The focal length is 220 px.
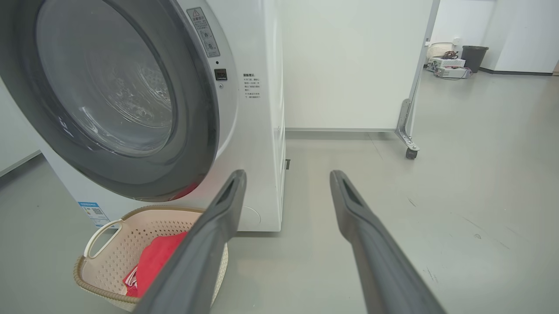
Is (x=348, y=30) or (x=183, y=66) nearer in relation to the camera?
(x=183, y=66)

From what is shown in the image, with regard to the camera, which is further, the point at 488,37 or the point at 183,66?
the point at 488,37

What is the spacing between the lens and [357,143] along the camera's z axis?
107.6 centimetres

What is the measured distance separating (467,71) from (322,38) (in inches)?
91.41

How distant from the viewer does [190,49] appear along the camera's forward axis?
0.925 feet

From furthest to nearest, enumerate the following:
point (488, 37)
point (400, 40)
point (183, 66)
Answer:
1. point (488, 37)
2. point (400, 40)
3. point (183, 66)

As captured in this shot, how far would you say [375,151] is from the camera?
1009 millimetres

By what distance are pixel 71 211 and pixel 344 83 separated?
1.161 metres

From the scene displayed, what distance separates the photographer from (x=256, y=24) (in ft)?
1.080

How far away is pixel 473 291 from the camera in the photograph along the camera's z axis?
0.464 m

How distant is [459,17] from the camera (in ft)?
7.388

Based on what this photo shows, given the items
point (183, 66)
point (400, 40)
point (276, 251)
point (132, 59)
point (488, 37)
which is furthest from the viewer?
point (488, 37)

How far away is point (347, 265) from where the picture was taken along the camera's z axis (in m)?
0.535

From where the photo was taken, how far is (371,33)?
0.818 m

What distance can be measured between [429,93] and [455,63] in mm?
1048

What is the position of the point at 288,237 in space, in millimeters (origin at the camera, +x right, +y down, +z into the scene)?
(31, 233, 612)

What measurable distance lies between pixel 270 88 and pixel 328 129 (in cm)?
74.1

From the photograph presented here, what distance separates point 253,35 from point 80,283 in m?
0.521

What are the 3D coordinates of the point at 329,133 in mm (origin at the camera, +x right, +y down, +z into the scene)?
(285, -127, 1194)

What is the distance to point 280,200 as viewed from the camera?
0.582 m

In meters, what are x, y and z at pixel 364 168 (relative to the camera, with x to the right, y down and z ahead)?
(0.357, 0.052, 0.895)

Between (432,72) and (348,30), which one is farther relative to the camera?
(432,72)

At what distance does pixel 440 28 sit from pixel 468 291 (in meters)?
2.946
